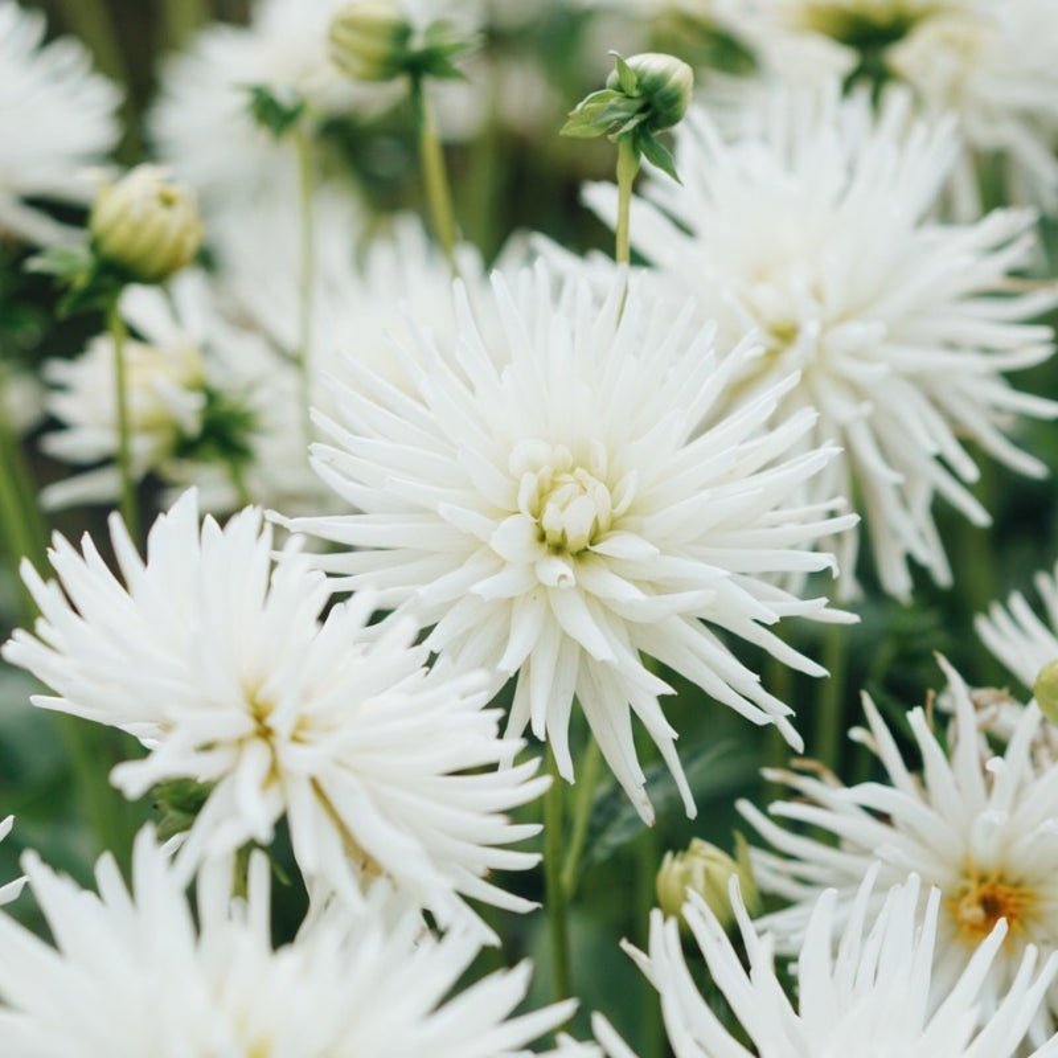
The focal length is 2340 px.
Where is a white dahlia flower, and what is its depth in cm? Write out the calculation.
Pixel: (579, 511)
Edges: (341, 380), (817, 665)
Apparent span = sqrt((817 - 341)^2 + (665 - 380)^2) = 555 px
Actual span ≈ 11.8 cm
Distance = focal length * actual span / apparent span = 2340 * 11.8 / 555 = 49.8 cm
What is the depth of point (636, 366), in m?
0.504
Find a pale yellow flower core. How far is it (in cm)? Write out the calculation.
Pixel: (564, 497)
Edges: (530, 442), (593, 542)
Apparent span = sqrt((593 - 530)^2 + (542 - 442)^2) = 118 px
Actual span ≈ 2.5 cm
Distance = focal length * actual span / apparent span = 2340 * 2.5 / 118 = 49.6 cm
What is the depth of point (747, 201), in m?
0.626
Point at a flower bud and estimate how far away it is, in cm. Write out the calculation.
Pixel: (146, 225)
Edges: (107, 181), (183, 266)
Apparent span = sqrt((183 - 107)^2 + (266 - 181)^2) = 114 px
Actual span ≈ 3.0 cm
Distance = focal length * actual span / apparent span = 2340 * 3.0 / 114 = 61.6 cm
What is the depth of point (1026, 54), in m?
0.760
